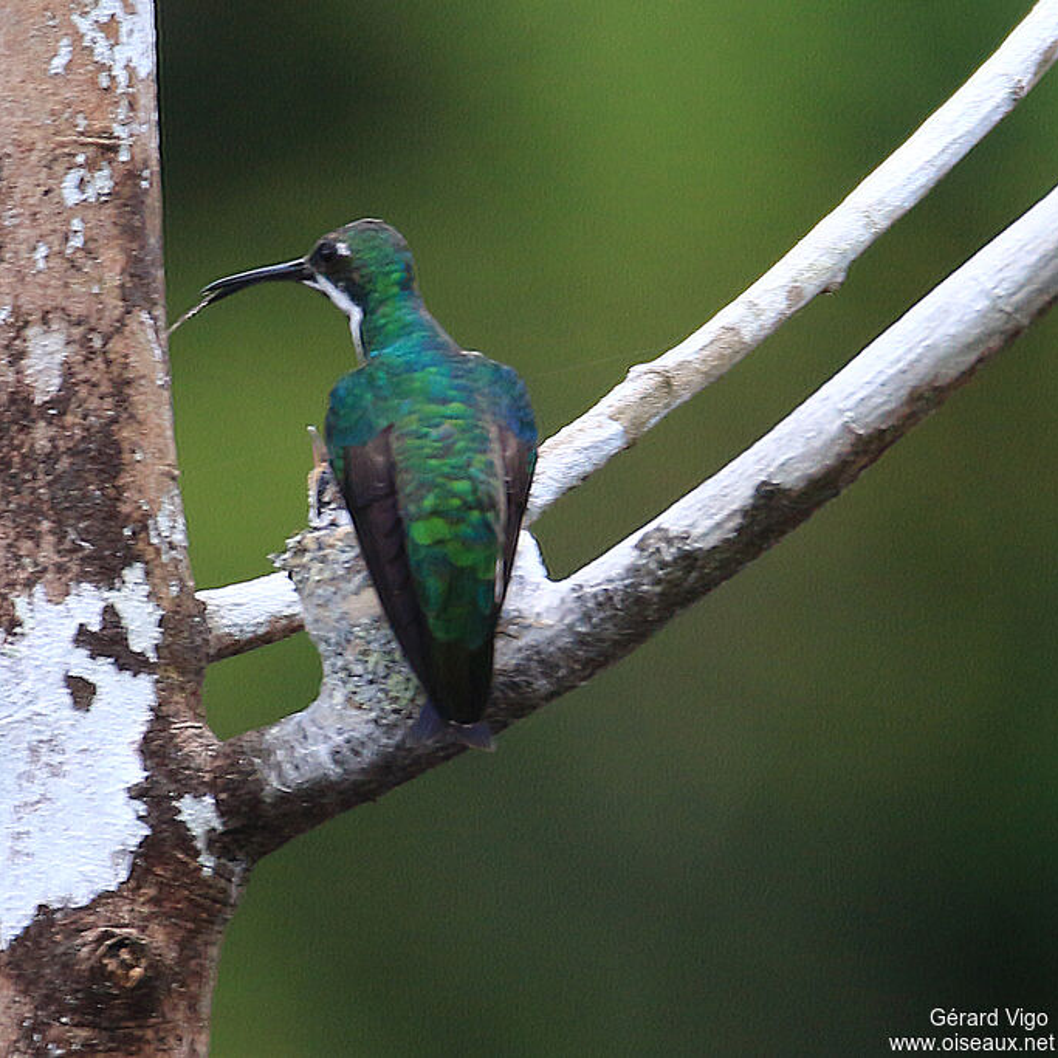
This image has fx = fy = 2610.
The hummingbird at pixel column 420, row 468 lies at roughly 446 millimetres from the camera.
The surface at column 826, row 429 lies at roughly 396 millimetres from the camera.
The surface at column 158, row 652 lies at roughly 450 millimetres from the camera.
The surface at column 886, row 391 lies at roughly 394 millimetres from the camera.
The surface at column 370, row 711 lies at roughly 432 millimetres from the camera.
Measured in 3D, the distance from the hummingbird at pixel column 420, row 468 to the surface at column 370, row 711 is 44 millimetres.
